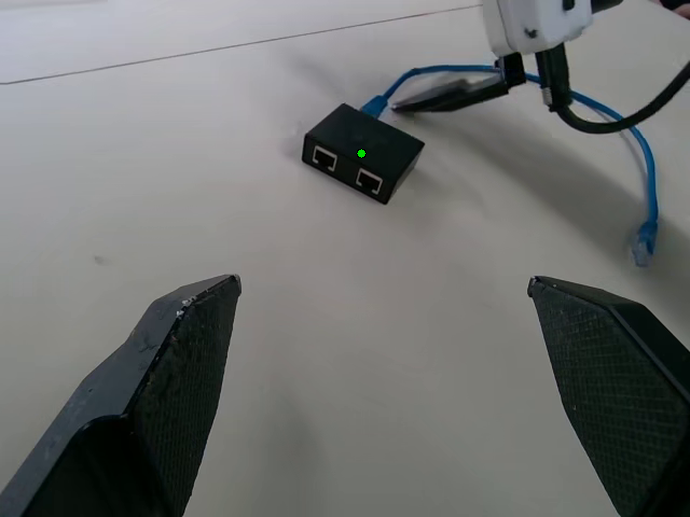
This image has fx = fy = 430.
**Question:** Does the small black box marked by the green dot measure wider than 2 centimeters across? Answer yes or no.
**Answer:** Yes.

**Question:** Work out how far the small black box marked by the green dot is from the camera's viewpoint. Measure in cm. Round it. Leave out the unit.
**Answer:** 22

